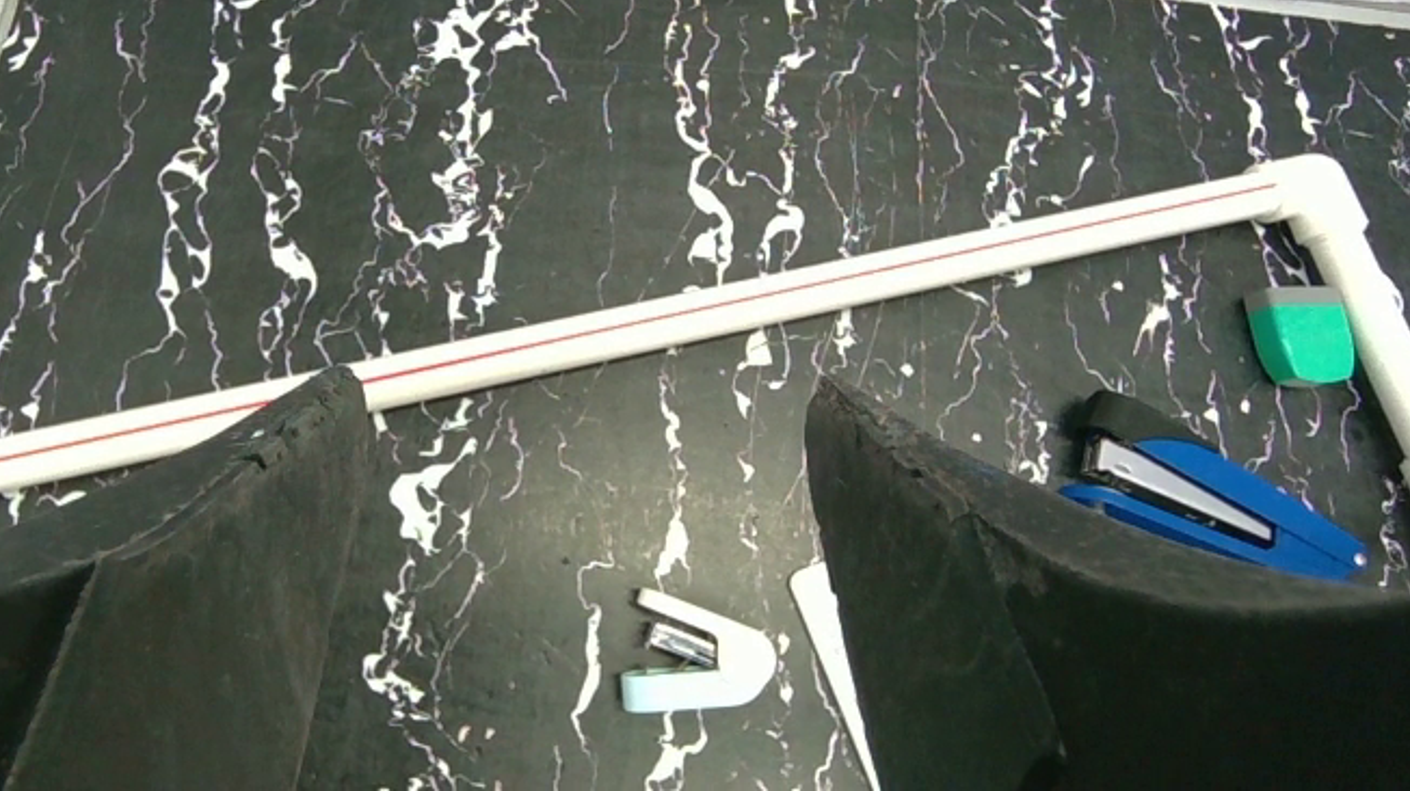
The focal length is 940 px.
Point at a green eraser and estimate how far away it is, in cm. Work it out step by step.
Pixel: (1298, 314)
Endpoints: (1291, 288), (1313, 385)
Size in pixels = √((1313 − 1291)² + (385 − 288)²) = 99 px
True size ≈ 5.2 cm
Distance from the camera = focal length × true size ÷ size in pixels = 940 × 5.2 ÷ 99 = 49.4 cm
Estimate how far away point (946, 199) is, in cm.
52.1
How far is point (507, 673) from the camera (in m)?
0.428
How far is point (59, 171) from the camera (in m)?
0.484
